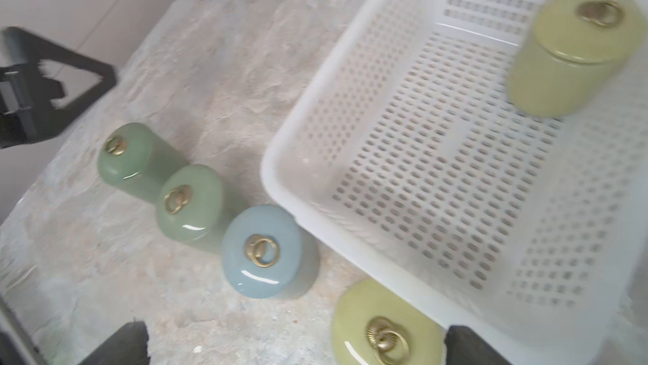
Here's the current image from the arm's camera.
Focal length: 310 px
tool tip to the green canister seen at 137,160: 34.0 centimeters.
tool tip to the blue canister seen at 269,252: 18.7 centimeters.
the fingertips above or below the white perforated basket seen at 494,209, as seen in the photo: Below.
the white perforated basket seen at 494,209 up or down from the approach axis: Down.
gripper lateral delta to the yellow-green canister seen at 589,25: 25.0 centimeters right.
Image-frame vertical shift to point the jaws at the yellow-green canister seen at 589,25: Up.
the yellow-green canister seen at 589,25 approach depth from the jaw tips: 22.5 centimeters.
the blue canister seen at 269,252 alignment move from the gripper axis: 2.5 centimeters left and 10.7 centimeters down.
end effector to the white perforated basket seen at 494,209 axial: 20.6 centimeters.
